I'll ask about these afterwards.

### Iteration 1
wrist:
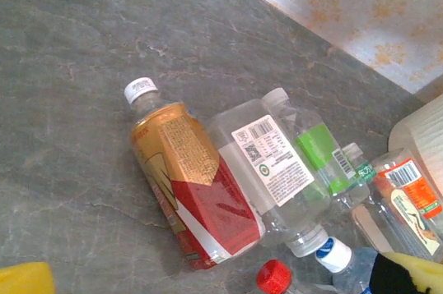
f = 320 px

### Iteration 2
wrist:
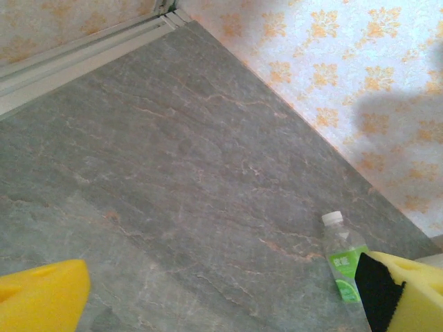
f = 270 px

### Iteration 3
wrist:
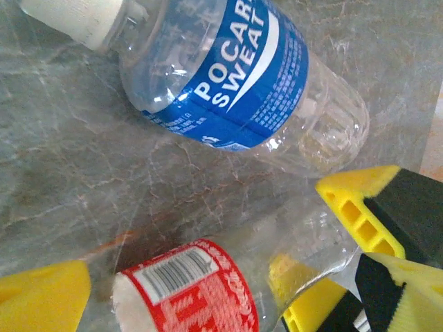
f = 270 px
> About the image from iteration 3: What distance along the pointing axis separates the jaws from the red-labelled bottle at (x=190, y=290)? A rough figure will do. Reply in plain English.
Close to 7 millimeters.
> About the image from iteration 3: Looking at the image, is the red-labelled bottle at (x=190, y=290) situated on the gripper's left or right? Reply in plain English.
I'd say left.
